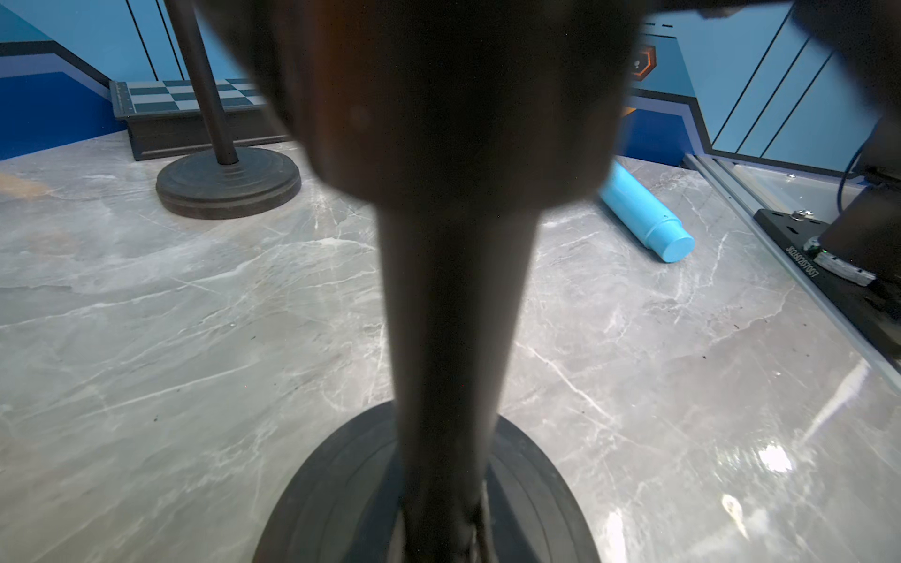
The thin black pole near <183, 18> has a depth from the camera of 22.1 cm.
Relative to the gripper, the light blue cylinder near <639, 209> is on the right.
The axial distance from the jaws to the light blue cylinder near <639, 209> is 21.8 cm.
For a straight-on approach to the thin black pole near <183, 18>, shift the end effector 18.1 cm left and 14.0 cm up.
